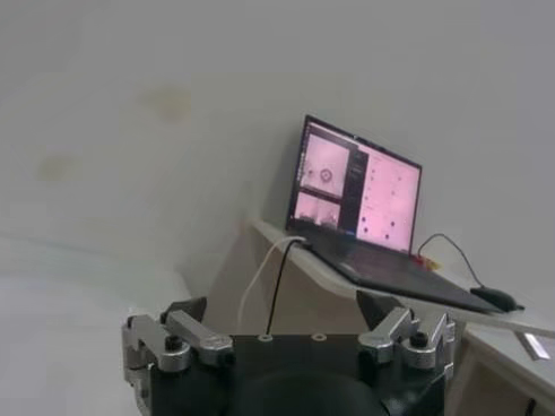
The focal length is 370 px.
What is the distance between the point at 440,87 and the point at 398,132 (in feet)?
0.55

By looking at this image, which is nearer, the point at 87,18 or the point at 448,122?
the point at 87,18

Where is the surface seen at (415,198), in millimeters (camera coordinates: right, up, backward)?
(351, 24, -961)

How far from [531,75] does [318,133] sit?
0.73m

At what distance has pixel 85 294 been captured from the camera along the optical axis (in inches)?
20.26

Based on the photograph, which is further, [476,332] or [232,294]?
[476,332]

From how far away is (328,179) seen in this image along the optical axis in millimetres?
837

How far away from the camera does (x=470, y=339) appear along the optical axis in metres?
1.11

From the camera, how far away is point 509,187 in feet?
3.73

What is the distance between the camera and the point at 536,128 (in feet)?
3.75

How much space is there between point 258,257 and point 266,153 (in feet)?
0.79

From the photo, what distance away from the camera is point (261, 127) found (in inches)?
32.29

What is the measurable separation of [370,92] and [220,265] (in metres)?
0.55

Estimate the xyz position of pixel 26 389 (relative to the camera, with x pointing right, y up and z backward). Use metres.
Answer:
(-0.237, -0.171, -0.337)

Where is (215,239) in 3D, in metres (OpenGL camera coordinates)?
(-0.140, -0.069, -0.828)

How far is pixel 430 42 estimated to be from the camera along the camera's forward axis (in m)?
0.95

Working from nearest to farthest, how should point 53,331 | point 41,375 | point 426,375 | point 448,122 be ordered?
point 426,375 → point 41,375 → point 53,331 → point 448,122

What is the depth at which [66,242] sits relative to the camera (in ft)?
2.27

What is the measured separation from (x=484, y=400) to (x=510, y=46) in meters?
1.01

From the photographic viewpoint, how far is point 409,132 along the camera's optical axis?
97.6 cm

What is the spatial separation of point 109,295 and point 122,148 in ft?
0.99

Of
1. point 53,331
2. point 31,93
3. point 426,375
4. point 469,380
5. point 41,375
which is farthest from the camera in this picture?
point 469,380
